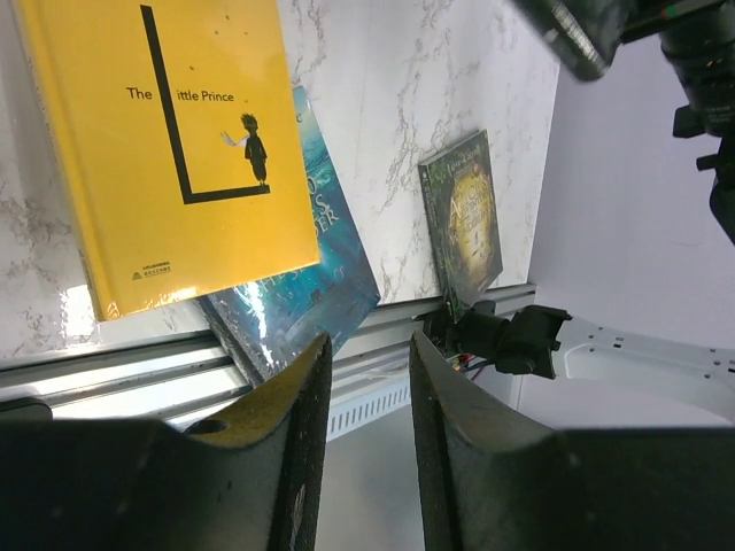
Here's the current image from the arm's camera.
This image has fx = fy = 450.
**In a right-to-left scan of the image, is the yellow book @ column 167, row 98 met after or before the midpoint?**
after

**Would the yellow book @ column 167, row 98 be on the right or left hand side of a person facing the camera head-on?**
right

